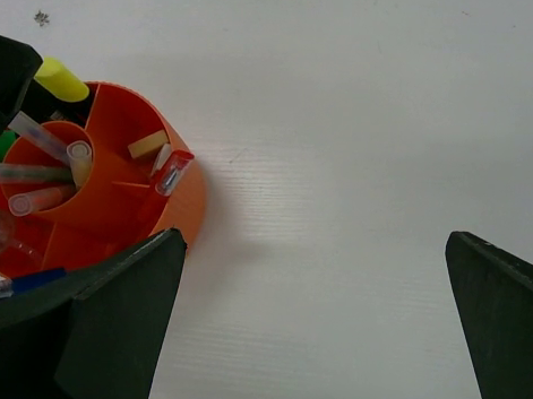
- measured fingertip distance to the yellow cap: 8.9 inches
